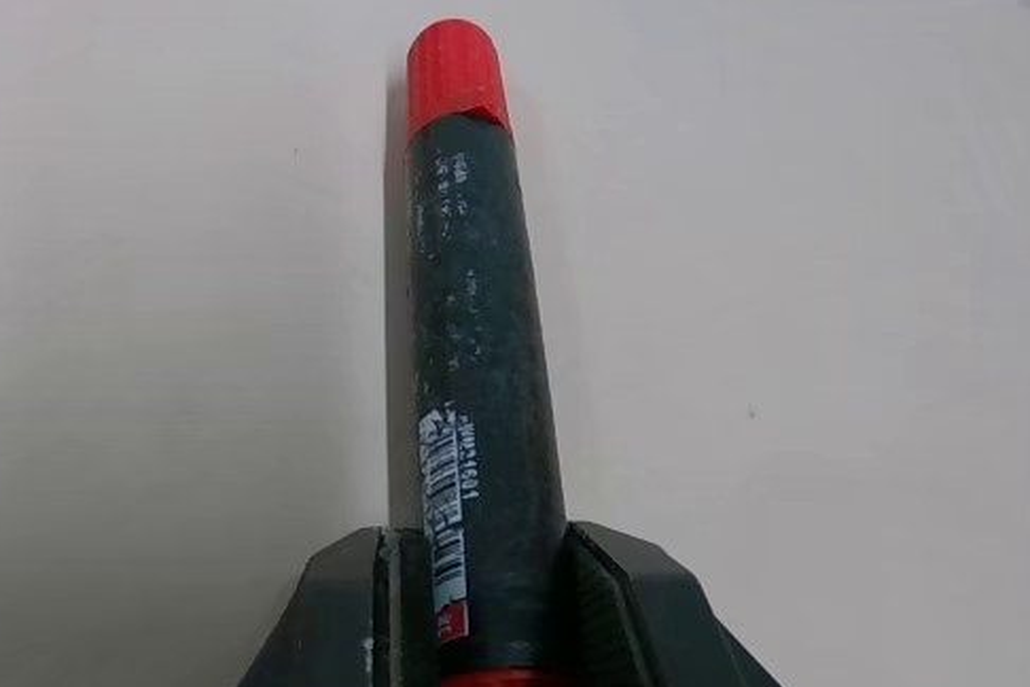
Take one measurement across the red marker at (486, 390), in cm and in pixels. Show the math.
Real size ≈ 1.6 cm
Endpoints: (412, 399), (547, 384)
Size in the image = √((547 − 412)² + (399 − 384)²) = 136 px
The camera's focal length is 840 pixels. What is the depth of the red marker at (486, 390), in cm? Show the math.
Distance = focal length × real size / size in the image = 840 × 1.6 / 136 = 9.9 cm
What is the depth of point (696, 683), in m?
0.064
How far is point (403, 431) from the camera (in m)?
0.114
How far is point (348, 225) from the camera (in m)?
0.131
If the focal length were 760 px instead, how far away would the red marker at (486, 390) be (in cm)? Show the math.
Distance = focal length × real size / size in the image = 760 × 1.6 / 136 = 8.9 cm
